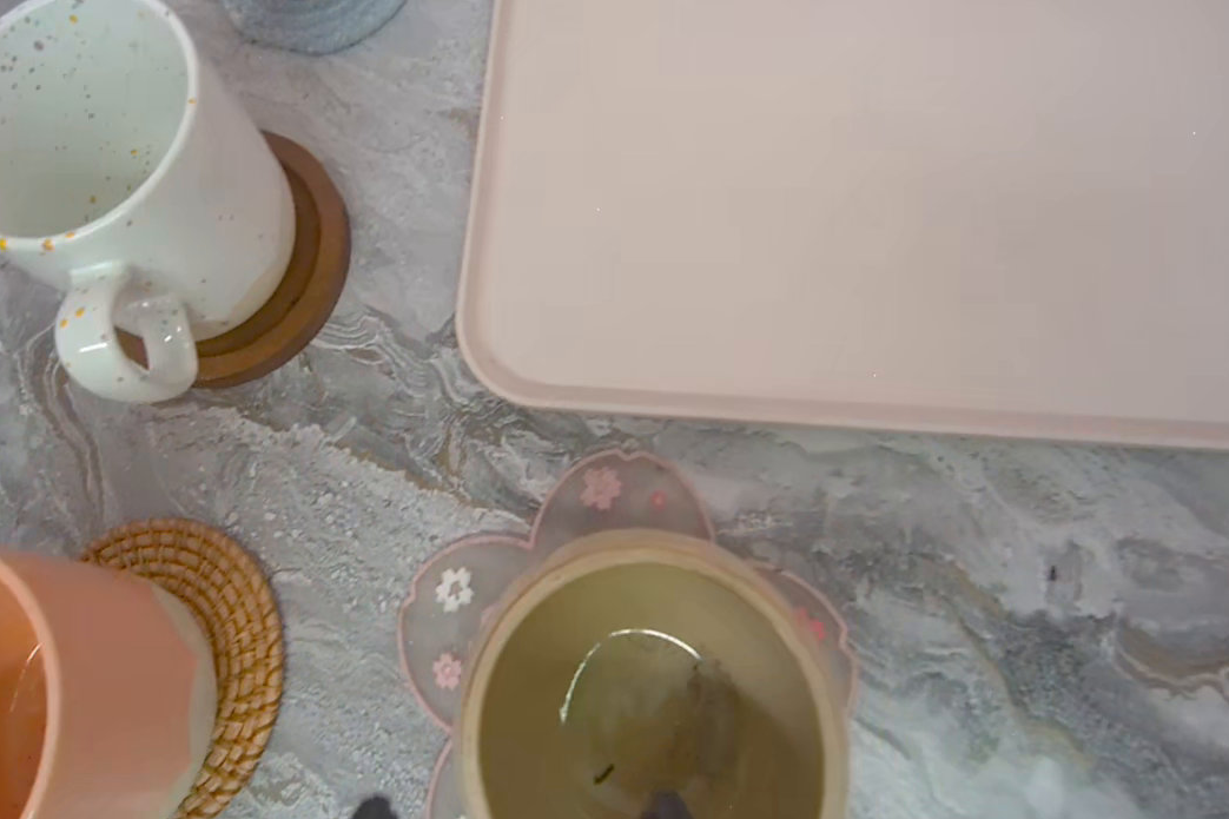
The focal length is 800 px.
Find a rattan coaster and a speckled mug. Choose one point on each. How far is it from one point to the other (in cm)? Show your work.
Rattan coaster: pixel (235, 642), depth ≈ 29.0 cm
Speckled mug: pixel (111, 138), depth ≈ 30.9 cm
Difference across the image ≈ 18.6 cm
Depth difference = 30.9 - 29.0 = 1.9 cm
Straight-line distance = √(difference across the image² + depth difference²) = √(18.6² + 1.9²) = 18.7 cm
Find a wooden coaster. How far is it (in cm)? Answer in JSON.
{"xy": [321, 250], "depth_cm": 32.6}
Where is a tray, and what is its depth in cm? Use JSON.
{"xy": [1030, 103], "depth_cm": 30.9}
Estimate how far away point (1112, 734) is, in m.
0.248
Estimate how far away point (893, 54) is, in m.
0.324
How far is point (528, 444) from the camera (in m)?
0.302
